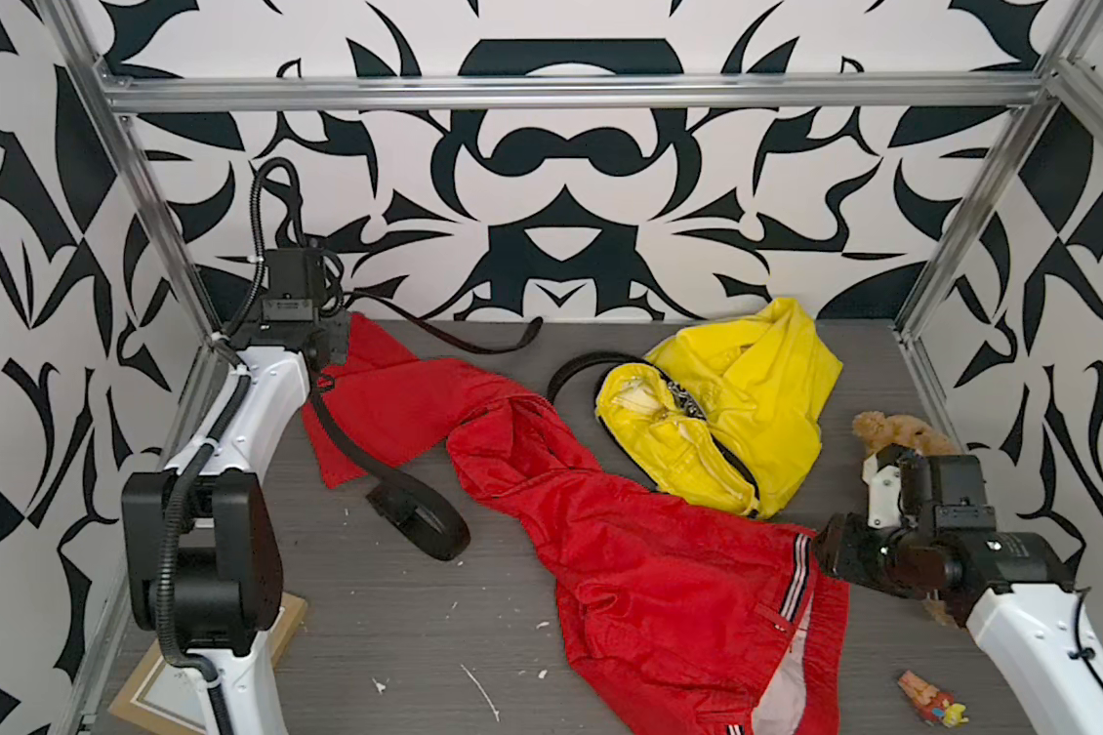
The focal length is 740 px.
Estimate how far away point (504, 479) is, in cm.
97.3
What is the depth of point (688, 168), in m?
1.051
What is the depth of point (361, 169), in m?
1.046
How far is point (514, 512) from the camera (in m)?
0.968
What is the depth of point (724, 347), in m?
1.087
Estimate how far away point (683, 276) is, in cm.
119.7
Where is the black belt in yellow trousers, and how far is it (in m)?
(562, 374), 1.132 m
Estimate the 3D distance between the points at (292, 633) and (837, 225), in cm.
96.2
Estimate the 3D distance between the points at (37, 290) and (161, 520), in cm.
47.4
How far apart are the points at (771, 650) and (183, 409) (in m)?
0.938
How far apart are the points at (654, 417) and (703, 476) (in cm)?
11.3
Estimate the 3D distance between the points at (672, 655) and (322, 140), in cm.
80.5
